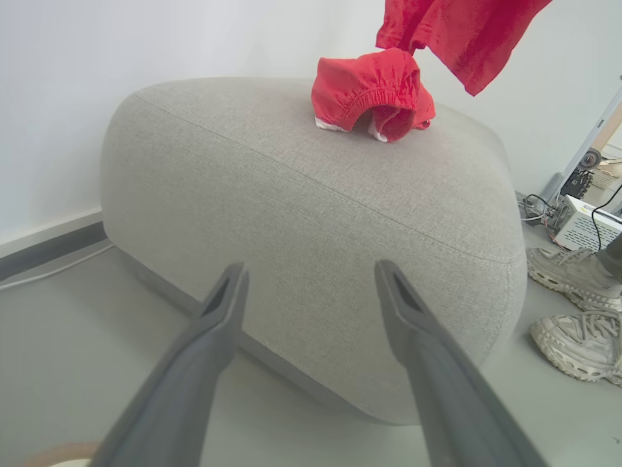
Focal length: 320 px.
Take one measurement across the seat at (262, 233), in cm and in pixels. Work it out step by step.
Real size ≈ 53.6 cm
Edge pixels: (102, 201), (525, 287)
Size in pixels = √((525 - 102)² + (287 - 201)²) = 432 px
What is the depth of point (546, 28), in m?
1.117
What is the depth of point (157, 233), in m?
0.414
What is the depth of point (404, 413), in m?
0.351
